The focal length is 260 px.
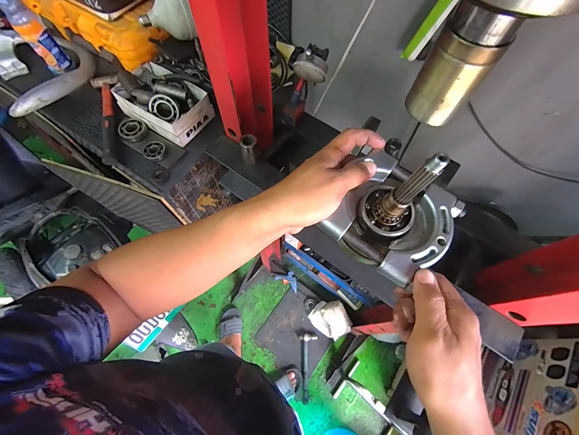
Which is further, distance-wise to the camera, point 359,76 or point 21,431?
point 359,76

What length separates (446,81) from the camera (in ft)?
0.767

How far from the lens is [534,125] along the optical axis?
576 mm

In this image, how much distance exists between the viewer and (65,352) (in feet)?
0.712

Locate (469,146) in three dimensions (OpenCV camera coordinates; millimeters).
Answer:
(480, -188, 698)

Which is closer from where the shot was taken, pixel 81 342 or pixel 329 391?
pixel 81 342

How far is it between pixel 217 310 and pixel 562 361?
4.255ft

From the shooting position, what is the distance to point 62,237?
1360mm

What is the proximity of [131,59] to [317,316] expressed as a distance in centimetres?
126.1

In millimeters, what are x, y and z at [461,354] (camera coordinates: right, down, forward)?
(144, 114, 218)

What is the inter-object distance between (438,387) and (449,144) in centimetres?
68.8

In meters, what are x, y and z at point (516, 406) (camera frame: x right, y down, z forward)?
(0.527, 0.438, 0.609)

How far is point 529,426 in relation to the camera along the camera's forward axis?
0.555 m

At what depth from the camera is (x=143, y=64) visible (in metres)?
0.717

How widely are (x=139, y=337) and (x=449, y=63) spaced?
3.855ft

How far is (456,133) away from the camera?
2.258 feet

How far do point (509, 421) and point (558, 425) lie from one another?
0.120 m

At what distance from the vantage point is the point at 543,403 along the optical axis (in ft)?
1.820

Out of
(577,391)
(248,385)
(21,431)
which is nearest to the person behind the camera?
(21,431)

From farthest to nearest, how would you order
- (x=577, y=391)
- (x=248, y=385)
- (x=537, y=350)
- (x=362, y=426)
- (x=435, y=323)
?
1. (x=362, y=426)
2. (x=537, y=350)
3. (x=577, y=391)
4. (x=248, y=385)
5. (x=435, y=323)

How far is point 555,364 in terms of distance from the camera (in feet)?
1.903

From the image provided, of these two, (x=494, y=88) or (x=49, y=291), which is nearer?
(x=49, y=291)

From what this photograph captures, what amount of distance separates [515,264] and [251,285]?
1.236 metres
